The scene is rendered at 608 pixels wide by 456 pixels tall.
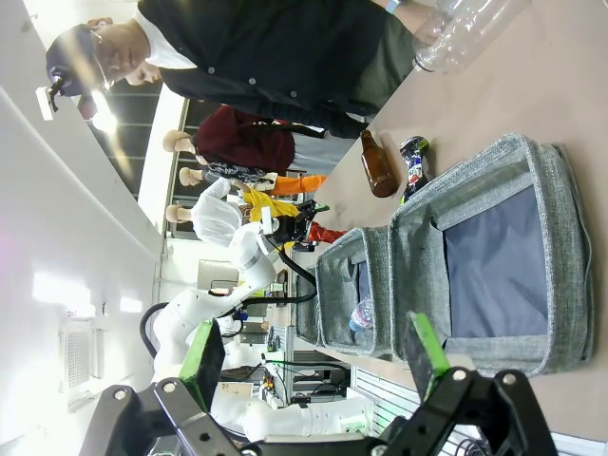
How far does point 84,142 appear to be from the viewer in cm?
265.3

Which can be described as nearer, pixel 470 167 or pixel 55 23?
pixel 470 167

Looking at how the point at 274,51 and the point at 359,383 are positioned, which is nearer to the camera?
the point at 274,51

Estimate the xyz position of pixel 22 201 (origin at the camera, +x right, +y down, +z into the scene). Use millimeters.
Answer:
(-1948, -229, 1778)

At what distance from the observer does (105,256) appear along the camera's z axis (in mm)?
3405

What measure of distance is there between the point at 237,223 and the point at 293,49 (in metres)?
2.115

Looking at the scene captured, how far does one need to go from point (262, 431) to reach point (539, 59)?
108.5 cm

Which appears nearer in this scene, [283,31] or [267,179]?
[283,31]

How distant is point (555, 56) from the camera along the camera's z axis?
27.1cm

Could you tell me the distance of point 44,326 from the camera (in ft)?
6.622

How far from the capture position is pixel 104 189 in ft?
10.699

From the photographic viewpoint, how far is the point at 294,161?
91.94 inches

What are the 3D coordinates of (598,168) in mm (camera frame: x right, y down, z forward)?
(279, -63, 236)

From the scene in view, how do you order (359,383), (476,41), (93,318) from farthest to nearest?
(93,318), (359,383), (476,41)

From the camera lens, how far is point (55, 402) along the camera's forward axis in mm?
1964

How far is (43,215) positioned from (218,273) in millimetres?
4204

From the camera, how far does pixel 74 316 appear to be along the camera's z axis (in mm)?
2552

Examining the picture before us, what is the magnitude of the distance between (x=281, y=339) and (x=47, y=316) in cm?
189.2

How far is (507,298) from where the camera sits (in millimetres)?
349

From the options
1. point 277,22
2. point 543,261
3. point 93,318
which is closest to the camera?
point 543,261

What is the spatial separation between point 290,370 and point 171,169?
16.496 feet

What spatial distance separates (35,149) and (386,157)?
2454mm

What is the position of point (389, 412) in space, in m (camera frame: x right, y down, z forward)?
(0.240, 0.507, 0.869)
